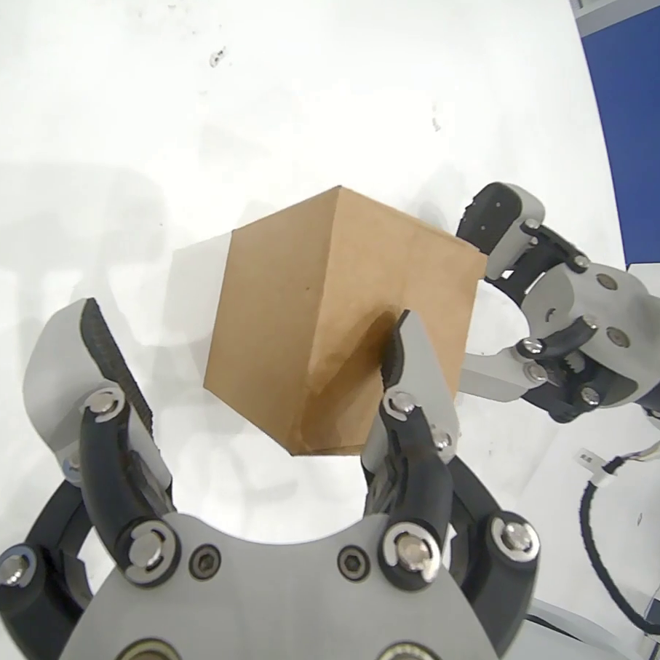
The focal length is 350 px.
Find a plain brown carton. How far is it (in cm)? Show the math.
Location: (319, 280)
Opposite edges: (311, 454), (370, 199)
Span in the image = sqrt((370 - 311)**2 + (454 - 199)**2) = 262 px
True span ~ 8.4 cm
Distance = focal length * true span / span in the image = 350 * 8.4 / 262 = 11.2 cm
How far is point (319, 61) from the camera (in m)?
0.191
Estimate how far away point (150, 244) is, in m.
0.154
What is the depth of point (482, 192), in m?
0.219
